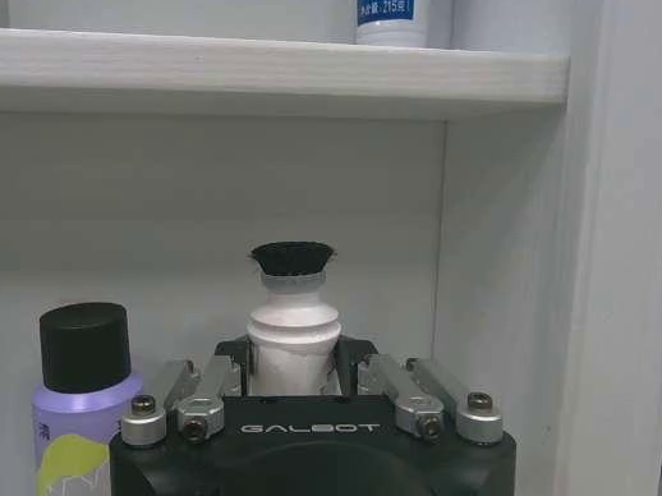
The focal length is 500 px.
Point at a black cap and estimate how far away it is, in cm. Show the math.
Pixel: (84, 344)
Edge pixels: (41, 351), (127, 344)
Apparent size = sqrt((127 - 41)**2 + (351 - 344)**2) = 86 px
True size ~ 3.2 cm
Depth = focal length * true size / apparent size = 500 * 3.2 / 86 = 18.6 cm
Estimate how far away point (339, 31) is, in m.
0.24
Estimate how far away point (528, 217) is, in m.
0.20
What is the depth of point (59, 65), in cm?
15.4
